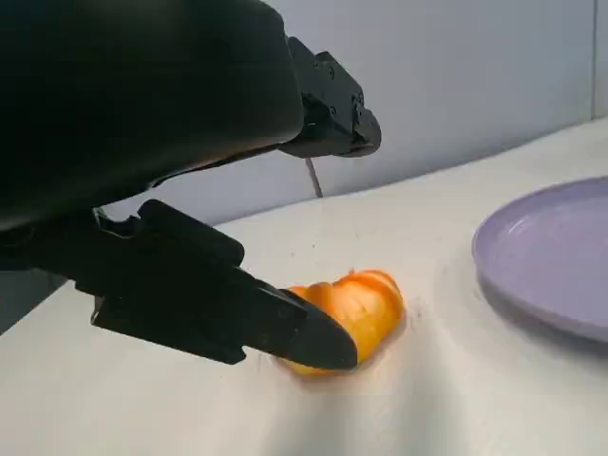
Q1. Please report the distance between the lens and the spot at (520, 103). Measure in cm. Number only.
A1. 50.5

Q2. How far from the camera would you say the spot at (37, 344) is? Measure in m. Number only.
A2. 0.448

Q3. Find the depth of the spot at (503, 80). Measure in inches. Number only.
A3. 19.3

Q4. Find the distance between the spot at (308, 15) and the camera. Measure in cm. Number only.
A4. 47.5

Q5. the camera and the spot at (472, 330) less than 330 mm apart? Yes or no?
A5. yes

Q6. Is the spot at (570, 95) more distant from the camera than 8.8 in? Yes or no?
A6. yes

